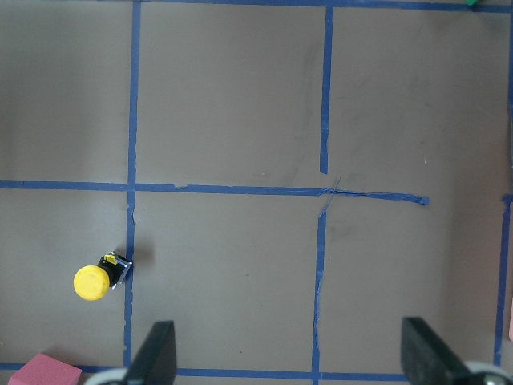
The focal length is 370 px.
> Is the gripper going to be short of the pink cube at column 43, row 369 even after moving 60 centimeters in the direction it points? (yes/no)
no
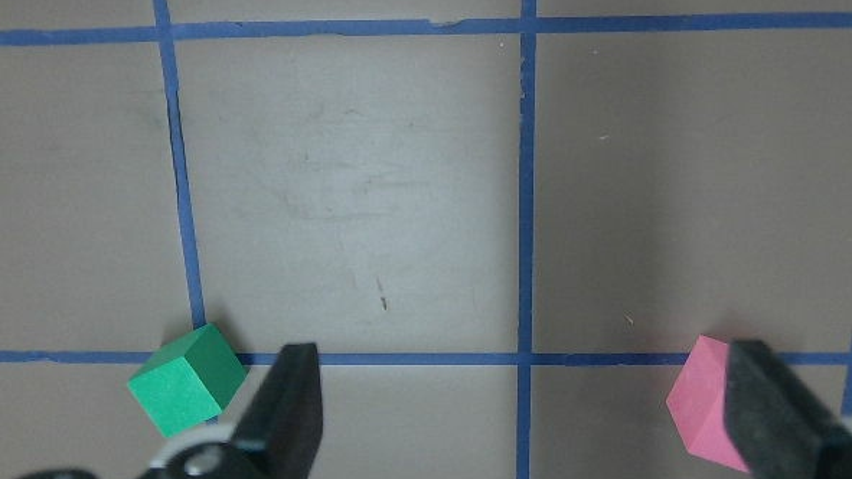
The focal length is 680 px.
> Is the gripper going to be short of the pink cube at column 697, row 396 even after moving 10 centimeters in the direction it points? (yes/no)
yes
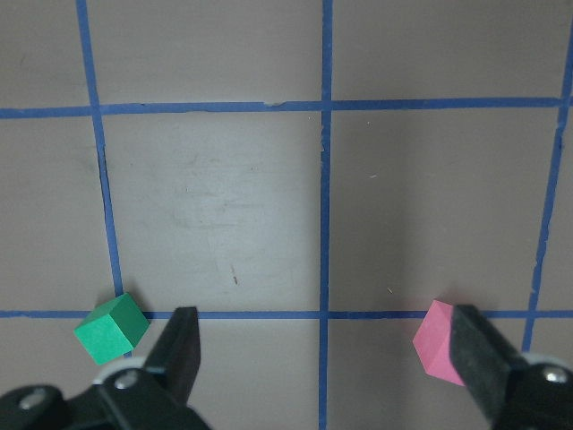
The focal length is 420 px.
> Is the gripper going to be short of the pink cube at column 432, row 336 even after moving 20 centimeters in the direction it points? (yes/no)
yes
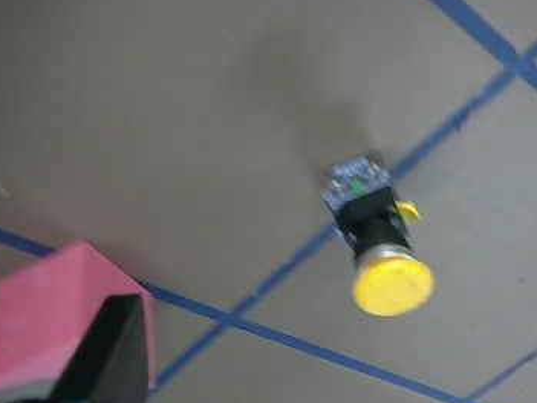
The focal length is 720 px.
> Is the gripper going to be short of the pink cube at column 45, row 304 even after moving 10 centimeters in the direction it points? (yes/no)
yes
